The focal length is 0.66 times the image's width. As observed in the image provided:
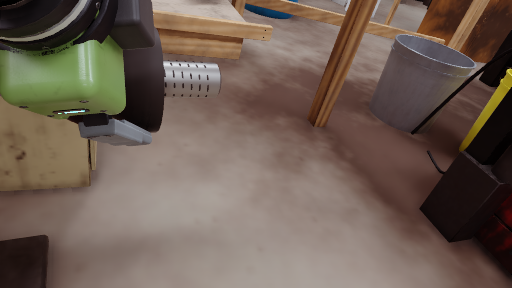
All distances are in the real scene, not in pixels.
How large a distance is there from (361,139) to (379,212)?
51.4 centimetres

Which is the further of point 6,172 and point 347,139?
point 347,139

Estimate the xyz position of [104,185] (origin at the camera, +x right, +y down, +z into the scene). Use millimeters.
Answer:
(-487, 133, 1101)

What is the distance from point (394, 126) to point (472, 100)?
45.17 inches

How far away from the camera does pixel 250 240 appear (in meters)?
1.059

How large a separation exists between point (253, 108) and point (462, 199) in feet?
3.219

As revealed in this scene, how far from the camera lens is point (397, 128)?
1.920 m

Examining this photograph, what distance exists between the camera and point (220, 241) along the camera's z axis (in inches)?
40.55

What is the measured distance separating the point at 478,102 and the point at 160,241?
2.629 meters

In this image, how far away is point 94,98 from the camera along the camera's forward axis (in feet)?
0.573

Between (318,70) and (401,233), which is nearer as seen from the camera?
(401,233)

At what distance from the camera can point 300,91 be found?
79.82 inches

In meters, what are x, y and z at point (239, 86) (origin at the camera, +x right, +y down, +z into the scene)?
(-0.091, -0.318, 1.894)

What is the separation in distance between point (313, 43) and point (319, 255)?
2.157 m

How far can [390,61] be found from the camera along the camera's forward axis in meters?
1.868

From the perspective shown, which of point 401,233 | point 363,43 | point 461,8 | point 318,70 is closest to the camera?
point 401,233

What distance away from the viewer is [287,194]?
126.9 cm

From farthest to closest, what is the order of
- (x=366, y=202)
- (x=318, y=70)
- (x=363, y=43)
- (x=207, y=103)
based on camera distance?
(x=363, y=43), (x=318, y=70), (x=207, y=103), (x=366, y=202)

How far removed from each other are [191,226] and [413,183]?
3.332ft

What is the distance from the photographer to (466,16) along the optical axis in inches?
107.75

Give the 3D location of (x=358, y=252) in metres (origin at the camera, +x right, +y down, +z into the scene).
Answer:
(0.335, 0.355, 1.121)

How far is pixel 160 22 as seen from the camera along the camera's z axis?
1865 mm
